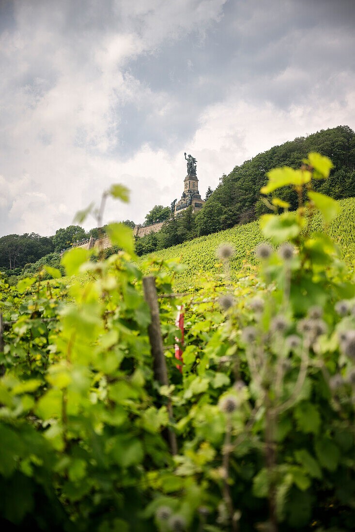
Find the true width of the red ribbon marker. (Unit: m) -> 0.06 m
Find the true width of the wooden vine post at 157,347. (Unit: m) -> 0.08 m
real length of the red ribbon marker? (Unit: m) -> 0.53 m
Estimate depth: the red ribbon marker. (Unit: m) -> 2.61 m
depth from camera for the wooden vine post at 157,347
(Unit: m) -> 2.26 m
